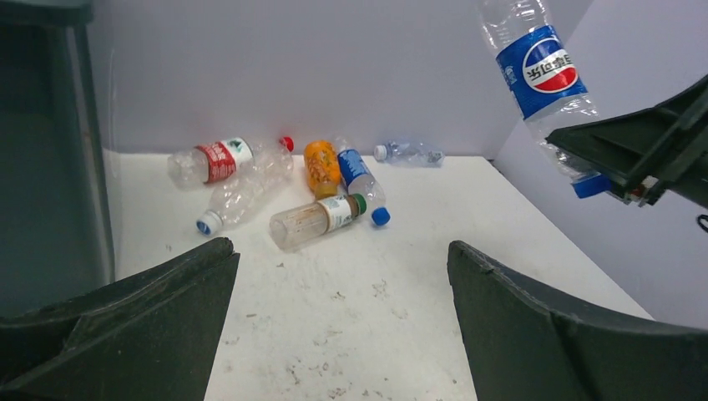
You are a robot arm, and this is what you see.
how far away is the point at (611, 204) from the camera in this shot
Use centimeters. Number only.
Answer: 77.5
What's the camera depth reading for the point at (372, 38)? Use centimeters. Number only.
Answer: 64.6
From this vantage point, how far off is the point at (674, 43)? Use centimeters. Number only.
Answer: 66.9
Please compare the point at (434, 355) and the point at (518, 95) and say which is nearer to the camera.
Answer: point at (518, 95)
